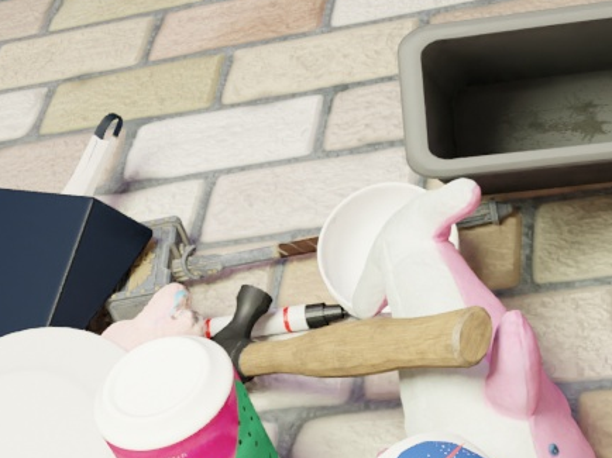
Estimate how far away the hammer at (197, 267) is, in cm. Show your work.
Edge pixels: (107, 308), (513, 206)
Actual size across the view: about 33.4 cm
Size in the image = sqrt((513 - 107)^2 + (308 - 206)^2) = 419 px
Focal length: about 1290 px
Depth = focal length * actual size / size in the image = 1290 * 33.4 / 419 = 102.8 cm
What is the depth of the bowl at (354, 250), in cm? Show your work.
Edge pixels: (407, 182), (352, 314)
Actual size across the view: about 10.7 cm
Size in the image = sqrt((407 - 352)^2 + (314 - 182)^2) = 143 px
Depth = focal length * actual size / size in the image = 1290 * 10.7 / 143 = 96.5 cm
